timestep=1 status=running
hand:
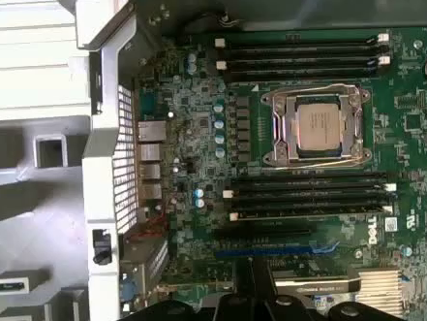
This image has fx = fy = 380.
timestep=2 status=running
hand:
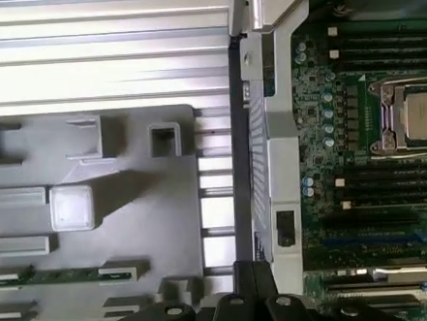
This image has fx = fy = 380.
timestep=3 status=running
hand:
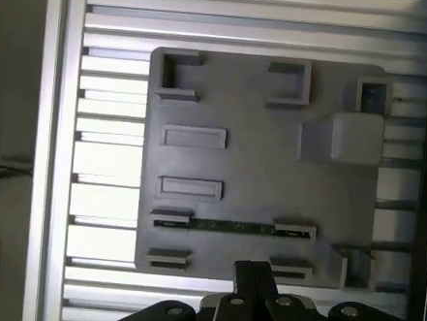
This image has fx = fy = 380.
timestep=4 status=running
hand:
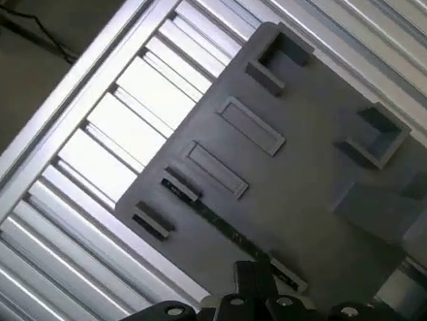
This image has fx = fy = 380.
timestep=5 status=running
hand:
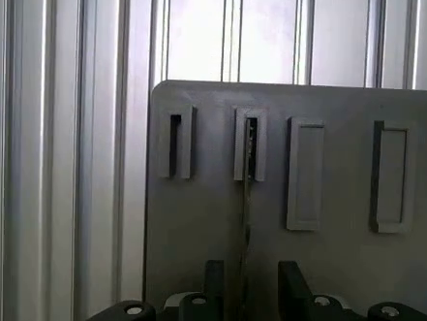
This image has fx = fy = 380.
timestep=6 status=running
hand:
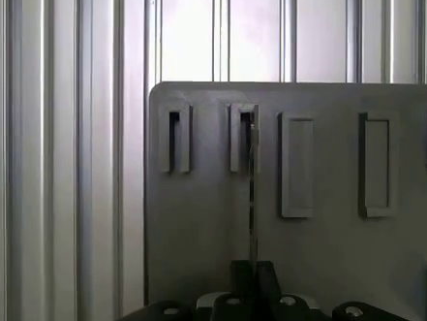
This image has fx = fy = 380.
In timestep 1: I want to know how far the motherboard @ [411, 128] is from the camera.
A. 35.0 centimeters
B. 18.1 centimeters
A. 35.0 centimeters
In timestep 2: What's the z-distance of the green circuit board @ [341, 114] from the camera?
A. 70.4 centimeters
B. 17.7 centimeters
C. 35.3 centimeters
C. 35.3 centimeters
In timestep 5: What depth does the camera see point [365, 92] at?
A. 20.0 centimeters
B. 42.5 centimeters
A. 20.0 centimeters
